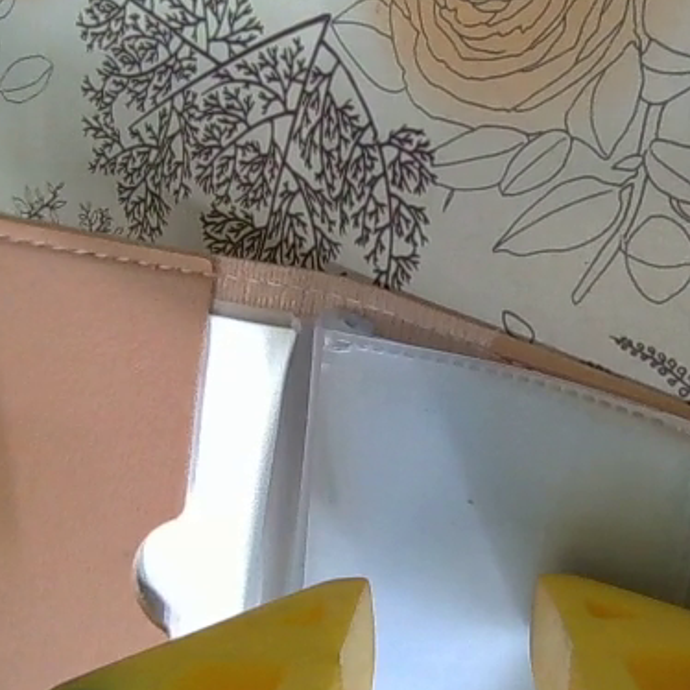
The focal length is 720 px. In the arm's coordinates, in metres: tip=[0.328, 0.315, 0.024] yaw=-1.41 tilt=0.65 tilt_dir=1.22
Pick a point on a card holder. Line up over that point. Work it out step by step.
Card holder: at (17, 451)
Where the gripper would land: (473, 598)
Gap right in the picture ~ -0.062 m
Gap up in the picture ~ 0.017 m
Picture right, in the arm's axes = (cos(yaw), sin(yaw)) = (cos(-1.41), sin(-1.41)) = (0.160, -0.987)
Picture up, in the arm's axes = (-sin(yaw), cos(yaw)) = (0.987, 0.160)
Move = gap right * picture right + gap up * picture up = -0.062 * (0.160, -0.987) + 0.017 * (0.987, 0.160) = (0.007, 0.064) m
New position = tip + move = (0.328, 0.315) + (0.007, 0.064) = (0.335, 0.379) m
Distance to move = sqrt(0.007**2 + 0.064**2) = 0.064 m
Already lined up (within 0.02 m)? 0.064 >= 0.02, so no
